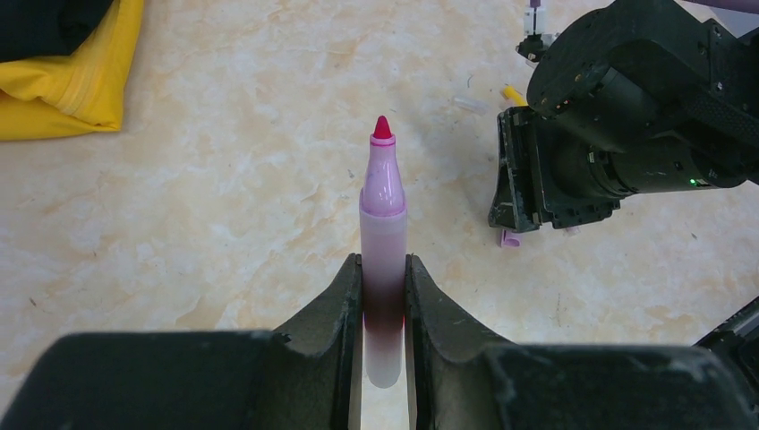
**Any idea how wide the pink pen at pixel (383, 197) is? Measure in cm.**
Something like 1.3 cm.

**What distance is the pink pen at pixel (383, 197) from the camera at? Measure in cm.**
Somewhere near 10.6 cm.

